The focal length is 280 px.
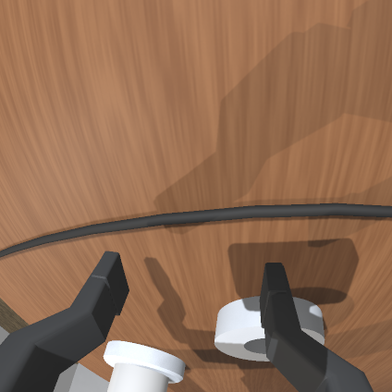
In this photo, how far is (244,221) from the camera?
0.360 ft

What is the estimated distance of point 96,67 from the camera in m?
0.079

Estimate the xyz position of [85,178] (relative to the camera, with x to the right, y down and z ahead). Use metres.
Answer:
(-0.047, -0.007, 0.111)

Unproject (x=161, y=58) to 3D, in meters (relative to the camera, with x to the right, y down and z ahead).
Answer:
(-0.011, -0.040, 0.074)

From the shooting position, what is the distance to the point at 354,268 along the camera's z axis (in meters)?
0.119

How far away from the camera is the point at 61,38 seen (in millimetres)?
74

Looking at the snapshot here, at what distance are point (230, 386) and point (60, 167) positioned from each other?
37.2 centimetres

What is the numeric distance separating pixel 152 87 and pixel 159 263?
9.1 cm

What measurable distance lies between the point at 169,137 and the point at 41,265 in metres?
0.150

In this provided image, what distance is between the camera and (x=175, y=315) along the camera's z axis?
180mm

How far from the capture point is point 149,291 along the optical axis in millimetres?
163

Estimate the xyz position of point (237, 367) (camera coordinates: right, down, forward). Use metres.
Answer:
(0.039, 0.181, 0.250)

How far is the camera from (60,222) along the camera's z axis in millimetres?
136

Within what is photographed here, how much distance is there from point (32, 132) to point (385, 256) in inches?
6.72

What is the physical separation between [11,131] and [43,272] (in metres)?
0.123

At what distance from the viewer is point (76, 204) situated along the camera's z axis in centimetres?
12.3

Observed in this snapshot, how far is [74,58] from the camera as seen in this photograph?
3.08 inches
